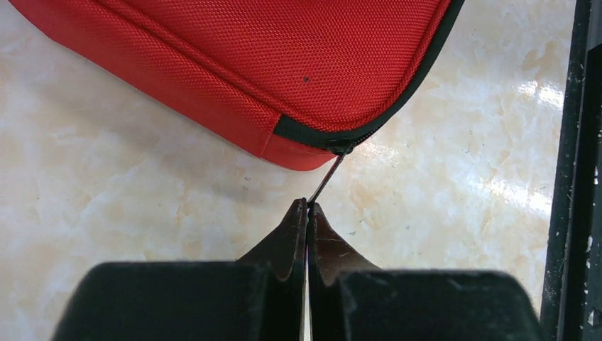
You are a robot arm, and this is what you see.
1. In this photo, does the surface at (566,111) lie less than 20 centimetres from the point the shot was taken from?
no
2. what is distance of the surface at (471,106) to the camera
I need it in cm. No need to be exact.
27 centimetres
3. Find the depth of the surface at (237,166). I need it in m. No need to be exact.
0.22 metres
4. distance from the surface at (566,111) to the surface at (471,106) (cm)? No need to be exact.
11 centimetres
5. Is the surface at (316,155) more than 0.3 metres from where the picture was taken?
no
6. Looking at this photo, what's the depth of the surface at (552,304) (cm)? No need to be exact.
26 centimetres
